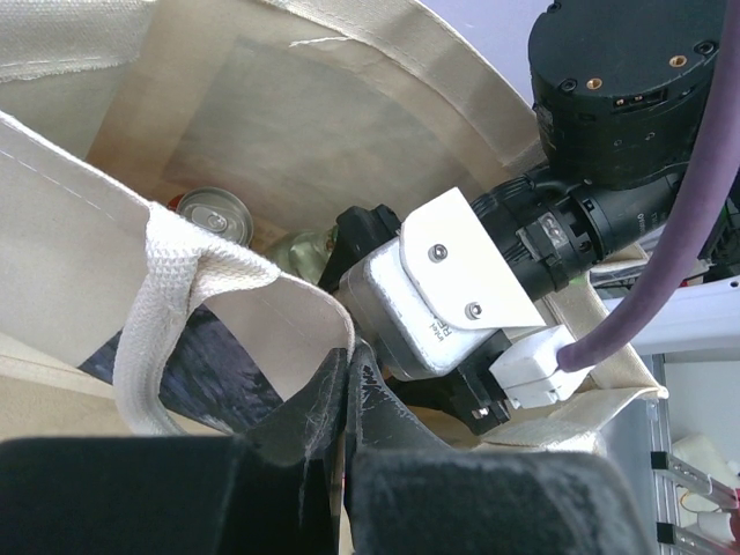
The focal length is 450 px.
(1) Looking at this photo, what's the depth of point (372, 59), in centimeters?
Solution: Approx. 22.7 cm.
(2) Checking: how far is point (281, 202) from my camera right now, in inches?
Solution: Approx. 13.8 in.
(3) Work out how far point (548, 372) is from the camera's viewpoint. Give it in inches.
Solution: Approx. 5.1 in.
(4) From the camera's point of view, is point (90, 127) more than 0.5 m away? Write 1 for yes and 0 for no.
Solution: 0
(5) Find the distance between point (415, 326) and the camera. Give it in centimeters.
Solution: Approx. 12.7 cm.
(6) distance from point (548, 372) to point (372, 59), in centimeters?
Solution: Approx. 17.7 cm.
